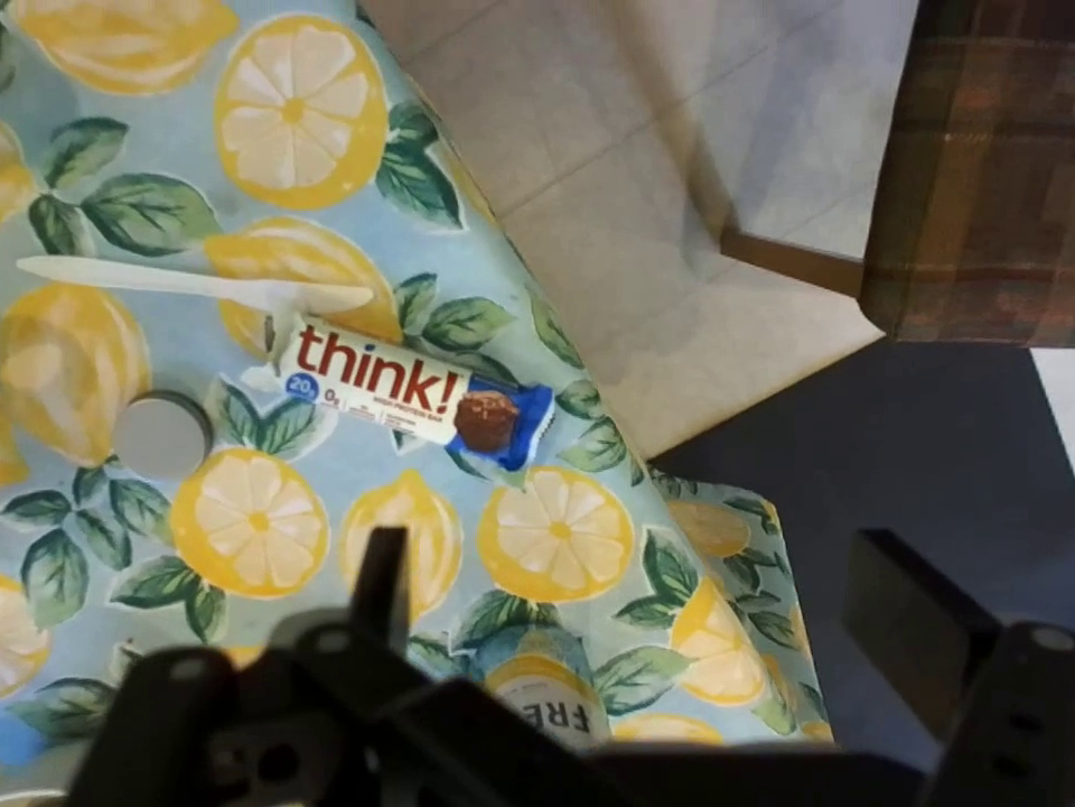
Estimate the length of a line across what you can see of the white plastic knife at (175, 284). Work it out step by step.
Actual span ≈ 15.1 cm
Endpoints: (20, 268), (362, 305)
Apparent span = √((362 - 20)² + (305 - 268)²) = 344 px
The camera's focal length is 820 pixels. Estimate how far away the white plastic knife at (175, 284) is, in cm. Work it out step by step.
Depth = focal length · actual span / apparent span = 820 · 15.1 / 344 = 36.0 cm
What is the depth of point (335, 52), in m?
0.340
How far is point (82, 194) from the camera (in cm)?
35.2
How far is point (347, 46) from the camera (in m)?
0.339
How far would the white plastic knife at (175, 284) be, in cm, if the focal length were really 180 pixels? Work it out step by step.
Depth = focal length · actual span / apparent span = 180 · 15.1 / 344 = 7.9 cm
